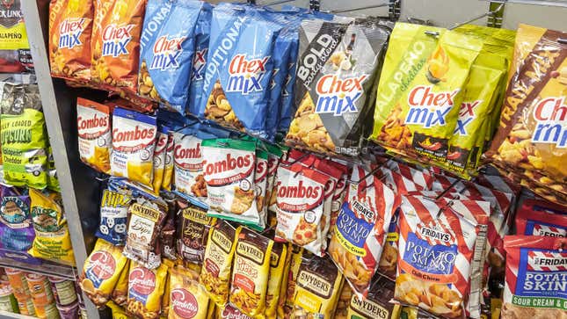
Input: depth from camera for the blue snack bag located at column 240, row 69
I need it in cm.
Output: Roughly 132.0 centimetres.
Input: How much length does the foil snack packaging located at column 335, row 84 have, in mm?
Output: Roughly 202 millimetres.
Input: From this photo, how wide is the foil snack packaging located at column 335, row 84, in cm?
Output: Roughly 12.1 centimetres.
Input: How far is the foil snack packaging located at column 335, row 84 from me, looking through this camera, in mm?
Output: Roughly 1251 millimetres.
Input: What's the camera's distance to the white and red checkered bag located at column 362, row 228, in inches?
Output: Roughly 54.6 inches.
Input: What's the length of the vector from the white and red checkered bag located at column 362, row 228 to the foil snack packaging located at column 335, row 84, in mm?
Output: Roughly 278 millimetres.
